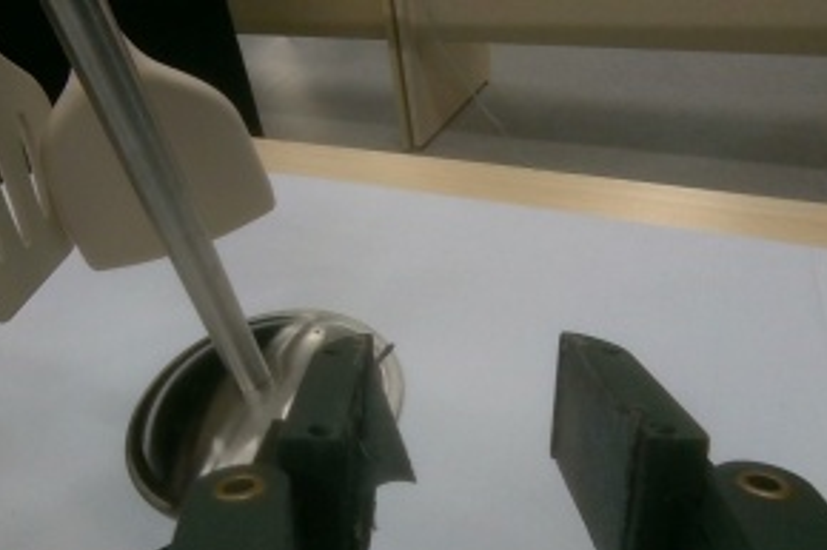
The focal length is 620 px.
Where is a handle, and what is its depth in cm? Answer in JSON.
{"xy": [109, 66], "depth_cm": 20.6}
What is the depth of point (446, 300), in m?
0.375
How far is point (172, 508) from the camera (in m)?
0.287
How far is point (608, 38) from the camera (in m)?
1.472
